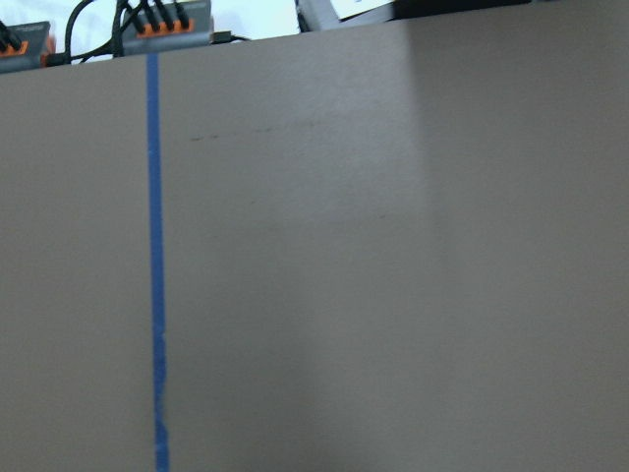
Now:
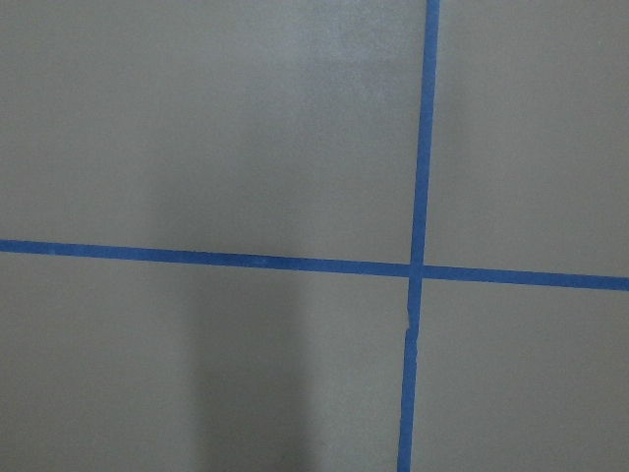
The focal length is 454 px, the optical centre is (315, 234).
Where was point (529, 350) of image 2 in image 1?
out of view
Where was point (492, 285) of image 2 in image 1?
out of view
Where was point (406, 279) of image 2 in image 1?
out of view
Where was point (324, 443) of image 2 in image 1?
out of view
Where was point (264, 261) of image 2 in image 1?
out of view
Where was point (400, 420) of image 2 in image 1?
out of view
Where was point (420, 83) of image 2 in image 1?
out of view
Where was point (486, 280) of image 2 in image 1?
out of view
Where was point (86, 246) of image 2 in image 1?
out of view
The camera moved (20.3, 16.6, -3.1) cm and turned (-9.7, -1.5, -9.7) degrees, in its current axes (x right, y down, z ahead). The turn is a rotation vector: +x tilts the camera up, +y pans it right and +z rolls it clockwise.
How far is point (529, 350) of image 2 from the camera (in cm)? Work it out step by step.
Same point in image 1: out of view, so can't triangulate
Depth by eye: about 34.4 cm
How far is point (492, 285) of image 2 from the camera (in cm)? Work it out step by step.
Same point in image 1: out of view, so can't triangulate
Depth by eye: about 34.5 cm
